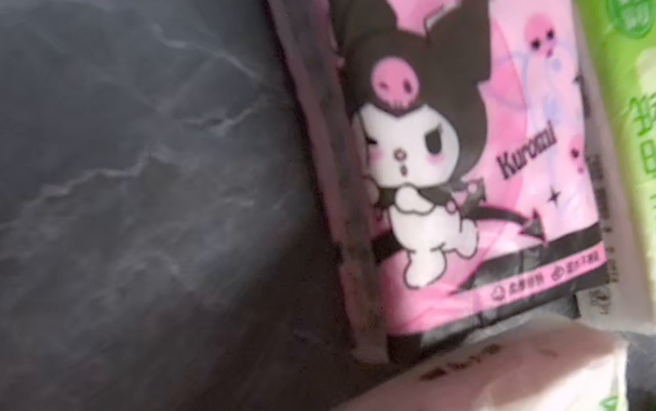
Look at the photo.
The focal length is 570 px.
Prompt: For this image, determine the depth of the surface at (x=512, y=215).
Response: Around 0.096 metres

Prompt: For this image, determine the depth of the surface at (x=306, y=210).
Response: Around 0.118 metres

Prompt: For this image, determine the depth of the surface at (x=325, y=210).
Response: Around 0.119 metres

